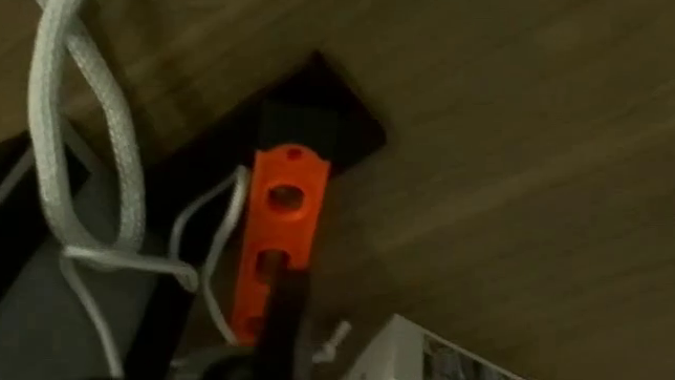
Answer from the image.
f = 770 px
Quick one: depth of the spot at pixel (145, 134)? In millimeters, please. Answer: 463 mm.
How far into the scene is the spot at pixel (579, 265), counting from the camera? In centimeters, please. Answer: 49.0 cm.
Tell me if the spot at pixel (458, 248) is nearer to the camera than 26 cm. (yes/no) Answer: No.
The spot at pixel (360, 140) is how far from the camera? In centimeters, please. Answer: 44.2 cm.
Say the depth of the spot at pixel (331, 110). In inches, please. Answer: 16.4 in.
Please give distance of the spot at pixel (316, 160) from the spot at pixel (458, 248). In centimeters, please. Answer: 12.6 cm.
